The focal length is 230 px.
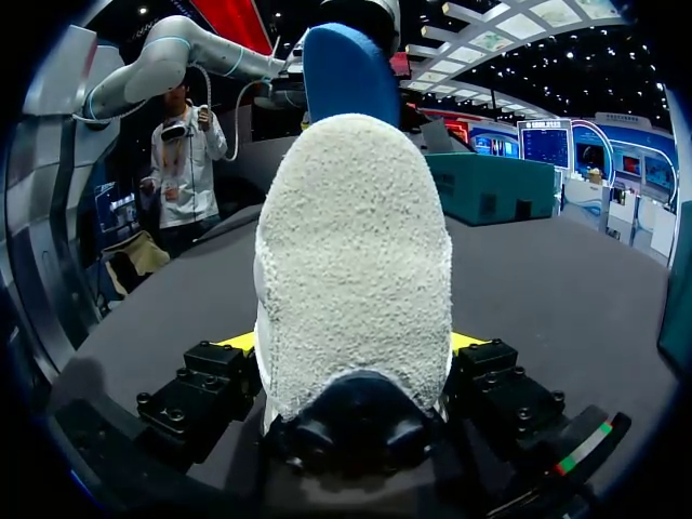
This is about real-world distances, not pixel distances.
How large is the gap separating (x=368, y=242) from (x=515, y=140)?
8.06m

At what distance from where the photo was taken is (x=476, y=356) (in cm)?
6.8

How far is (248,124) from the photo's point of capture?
218.3 centimetres

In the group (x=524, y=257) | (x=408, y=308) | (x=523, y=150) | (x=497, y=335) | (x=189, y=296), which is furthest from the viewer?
(x=523, y=150)

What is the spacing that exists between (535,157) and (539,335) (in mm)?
7592

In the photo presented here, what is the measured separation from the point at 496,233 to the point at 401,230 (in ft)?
1.26

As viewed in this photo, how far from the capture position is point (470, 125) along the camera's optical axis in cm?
537.1

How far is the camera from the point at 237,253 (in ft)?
1.21

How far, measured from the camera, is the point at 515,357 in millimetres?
63

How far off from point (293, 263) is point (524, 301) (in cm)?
22.2

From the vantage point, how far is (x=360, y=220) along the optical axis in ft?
0.20

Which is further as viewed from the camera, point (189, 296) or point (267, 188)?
point (267, 188)

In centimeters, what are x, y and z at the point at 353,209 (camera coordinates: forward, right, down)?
(6.3, 0.1, -1.1)

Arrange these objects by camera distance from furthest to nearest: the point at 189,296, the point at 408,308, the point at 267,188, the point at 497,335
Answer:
the point at 267,188, the point at 189,296, the point at 497,335, the point at 408,308

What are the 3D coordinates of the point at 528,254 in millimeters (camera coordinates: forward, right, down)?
(262, 259, 9)

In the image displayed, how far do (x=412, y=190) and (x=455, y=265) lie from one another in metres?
0.23

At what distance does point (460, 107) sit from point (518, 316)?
7.27 m

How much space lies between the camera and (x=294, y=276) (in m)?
0.06

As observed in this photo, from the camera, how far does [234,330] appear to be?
179mm

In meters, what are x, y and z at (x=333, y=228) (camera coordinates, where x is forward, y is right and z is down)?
(0.062, -0.005, -0.005)

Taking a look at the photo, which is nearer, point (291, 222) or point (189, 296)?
point (291, 222)

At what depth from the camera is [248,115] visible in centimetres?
214.5

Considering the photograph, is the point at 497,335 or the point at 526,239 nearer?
the point at 497,335
